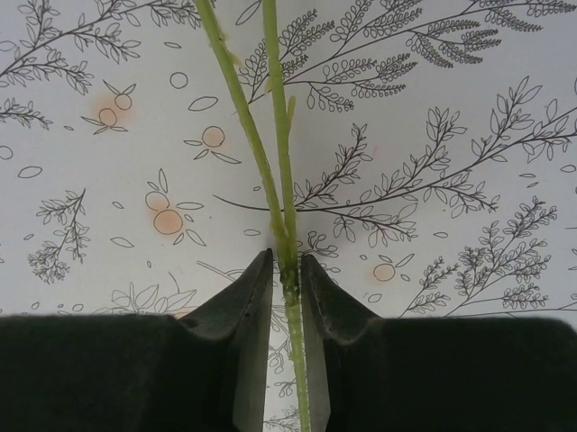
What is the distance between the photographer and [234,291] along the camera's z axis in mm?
99

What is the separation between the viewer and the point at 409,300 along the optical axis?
157 mm

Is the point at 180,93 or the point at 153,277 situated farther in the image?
the point at 153,277

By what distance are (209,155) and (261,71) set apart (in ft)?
0.121

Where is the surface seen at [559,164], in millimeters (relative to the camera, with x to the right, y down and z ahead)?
(99, -19, 129)

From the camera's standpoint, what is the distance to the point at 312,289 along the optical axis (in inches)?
3.99

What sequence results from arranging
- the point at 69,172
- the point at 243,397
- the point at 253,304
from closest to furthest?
1. the point at 243,397
2. the point at 253,304
3. the point at 69,172

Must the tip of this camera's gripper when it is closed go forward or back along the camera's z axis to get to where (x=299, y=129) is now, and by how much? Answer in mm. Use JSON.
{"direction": "back", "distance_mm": 19}

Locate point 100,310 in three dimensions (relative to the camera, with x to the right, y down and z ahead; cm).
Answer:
(-9.2, 4.7, 17.1)

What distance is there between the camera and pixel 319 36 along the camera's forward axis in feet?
0.386

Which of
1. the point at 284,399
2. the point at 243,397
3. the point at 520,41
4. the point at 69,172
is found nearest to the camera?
the point at 243,397

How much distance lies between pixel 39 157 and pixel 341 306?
0.133m

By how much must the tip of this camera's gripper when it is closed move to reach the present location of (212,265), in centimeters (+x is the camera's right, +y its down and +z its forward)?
(-3.3, 0.3, 0.7)

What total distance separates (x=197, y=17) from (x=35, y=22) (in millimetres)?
57

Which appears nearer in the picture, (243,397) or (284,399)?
(243,397)

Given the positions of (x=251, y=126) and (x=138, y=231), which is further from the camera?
(x=138, y=231)

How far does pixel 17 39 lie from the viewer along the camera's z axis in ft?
0.405

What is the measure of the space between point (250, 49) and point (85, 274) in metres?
0.124

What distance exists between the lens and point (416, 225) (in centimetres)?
14.3

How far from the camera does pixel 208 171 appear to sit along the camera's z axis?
0.455 feet

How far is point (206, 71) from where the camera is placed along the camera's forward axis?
124mm

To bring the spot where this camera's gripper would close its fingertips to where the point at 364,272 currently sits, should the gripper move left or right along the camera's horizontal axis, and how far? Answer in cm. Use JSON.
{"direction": "right", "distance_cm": 3.4}

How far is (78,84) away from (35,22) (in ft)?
0.074

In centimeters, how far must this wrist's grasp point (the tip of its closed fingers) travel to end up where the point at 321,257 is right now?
1.5

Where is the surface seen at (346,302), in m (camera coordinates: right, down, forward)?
(0.014, 0.023, 0.091)

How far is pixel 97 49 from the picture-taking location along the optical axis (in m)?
0.123

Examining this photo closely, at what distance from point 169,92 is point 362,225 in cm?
9.0
